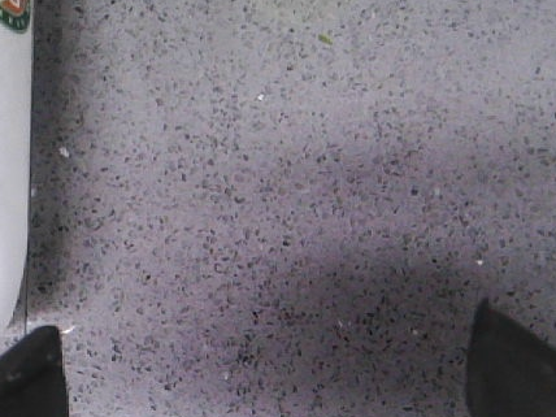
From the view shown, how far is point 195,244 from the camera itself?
0.253m

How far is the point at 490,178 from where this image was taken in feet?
0.860

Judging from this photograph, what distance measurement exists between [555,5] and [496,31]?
0.028 meters

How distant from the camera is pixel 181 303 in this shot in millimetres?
249

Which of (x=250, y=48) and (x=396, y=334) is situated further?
(x=250, y=48)

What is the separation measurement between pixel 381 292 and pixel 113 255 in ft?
0.348

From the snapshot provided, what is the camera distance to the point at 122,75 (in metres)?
0.266

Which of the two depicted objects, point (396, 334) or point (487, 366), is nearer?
point (487, 366)

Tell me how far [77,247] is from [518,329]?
0.187 meters

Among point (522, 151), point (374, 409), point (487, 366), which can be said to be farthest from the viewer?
point (522, 151)

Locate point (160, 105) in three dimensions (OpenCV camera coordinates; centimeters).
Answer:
(-4.9, -4.3, 26.4)

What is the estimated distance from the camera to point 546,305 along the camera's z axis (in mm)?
253

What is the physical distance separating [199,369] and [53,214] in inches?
3.32

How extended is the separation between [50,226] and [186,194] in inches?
2.19

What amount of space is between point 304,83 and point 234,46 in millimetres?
34

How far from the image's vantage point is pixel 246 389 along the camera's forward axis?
244 mm

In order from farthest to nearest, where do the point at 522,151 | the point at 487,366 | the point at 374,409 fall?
the point at 522,151, the point at 374,409, the point at 487,366

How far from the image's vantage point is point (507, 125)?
0.875ft

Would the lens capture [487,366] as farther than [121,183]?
No

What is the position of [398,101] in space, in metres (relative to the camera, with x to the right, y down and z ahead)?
(0.050, -0.044, 0.267)

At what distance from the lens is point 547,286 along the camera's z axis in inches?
10.03

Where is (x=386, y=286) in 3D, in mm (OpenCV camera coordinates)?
(42, 30, 253)

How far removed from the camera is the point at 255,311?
24.9 cm
